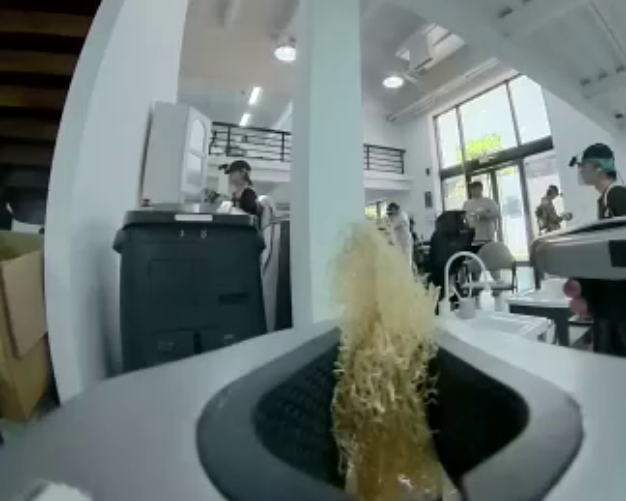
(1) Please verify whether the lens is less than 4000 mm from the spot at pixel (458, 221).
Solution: yes
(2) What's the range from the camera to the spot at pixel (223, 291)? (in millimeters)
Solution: The depth is 1143 mm.
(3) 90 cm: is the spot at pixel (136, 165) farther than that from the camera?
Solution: yes
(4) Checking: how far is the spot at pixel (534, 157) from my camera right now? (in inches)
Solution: 180.0 in.
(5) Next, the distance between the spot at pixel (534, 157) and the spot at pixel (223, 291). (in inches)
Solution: That's roughly 243.3 in.
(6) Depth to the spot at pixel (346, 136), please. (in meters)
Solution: 0.962 m from the camera.
